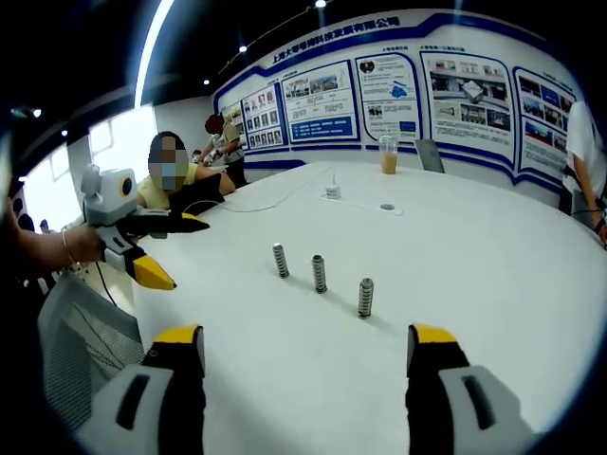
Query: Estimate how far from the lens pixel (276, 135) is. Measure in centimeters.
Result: 302 cm
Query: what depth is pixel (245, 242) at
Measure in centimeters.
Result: 43 cm
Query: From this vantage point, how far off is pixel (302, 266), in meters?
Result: 0.33 m
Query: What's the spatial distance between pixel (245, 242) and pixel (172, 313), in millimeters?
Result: 225 mm
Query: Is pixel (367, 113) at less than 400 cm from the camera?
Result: Yes
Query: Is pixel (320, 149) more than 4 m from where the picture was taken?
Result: No
